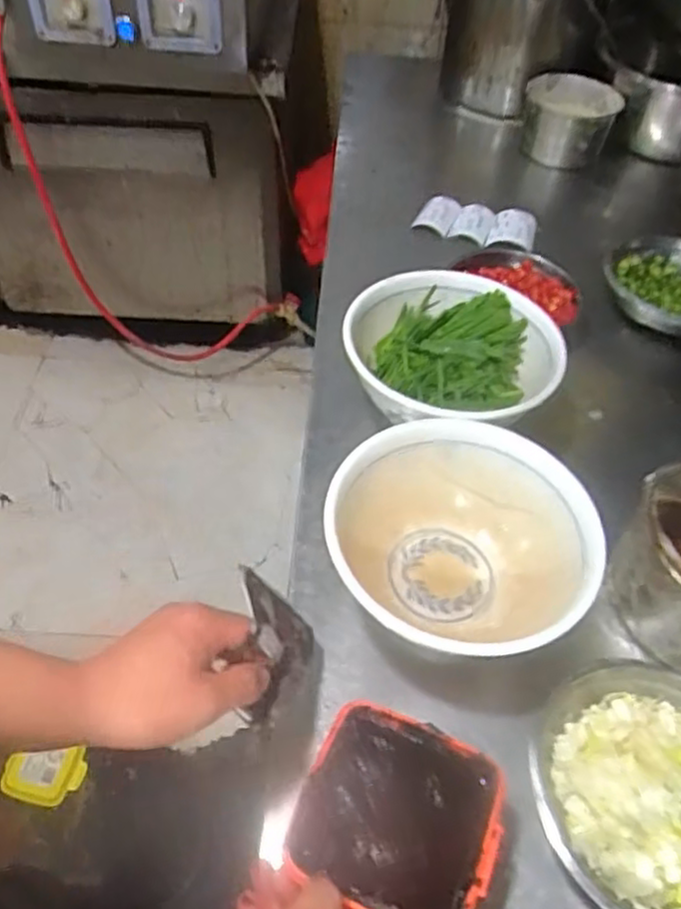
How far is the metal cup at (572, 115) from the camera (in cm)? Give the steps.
Edge pixels: (523, 108), (624, 108)
True size ≈ 16.4 cm
Size in the image = 624 − 523 = 101 px
Focal length ≈ 690 px
Depth = focal length × true size / size in the image = 690 × 16.4 / 101 = 112.0 cm
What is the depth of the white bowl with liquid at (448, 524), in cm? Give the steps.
Edge pixels: (324, 542), (606, 542)
True size ≈ 23.5 cm
Size in the image = 606 − 324 = 282 px
Depth = focal length × true size / size in the image = 690 × 23.5 / 282 = 57.5 cm
